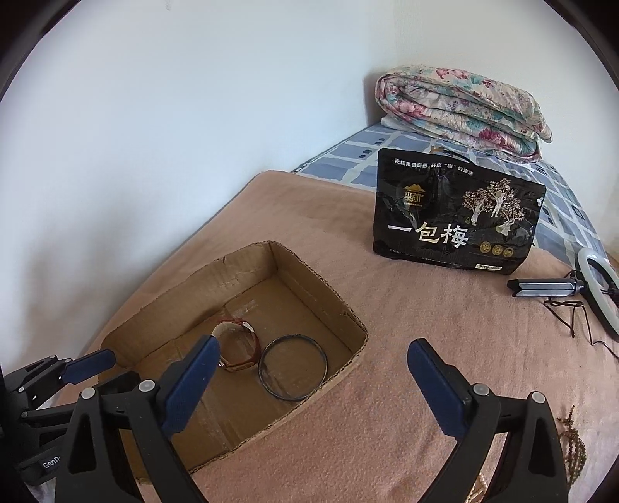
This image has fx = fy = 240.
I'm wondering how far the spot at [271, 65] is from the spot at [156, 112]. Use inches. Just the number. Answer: 11.3
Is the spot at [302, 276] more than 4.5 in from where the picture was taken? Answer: Yes
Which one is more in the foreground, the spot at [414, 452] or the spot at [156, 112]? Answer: spot at [414, 452]
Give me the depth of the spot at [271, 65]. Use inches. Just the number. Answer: 15.0
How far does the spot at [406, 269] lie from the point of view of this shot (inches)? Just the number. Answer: 12.0
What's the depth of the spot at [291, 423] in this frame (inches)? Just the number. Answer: 7.5
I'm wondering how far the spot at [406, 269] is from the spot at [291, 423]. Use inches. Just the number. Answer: 9.3
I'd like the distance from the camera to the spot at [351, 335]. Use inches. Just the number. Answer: 8.4
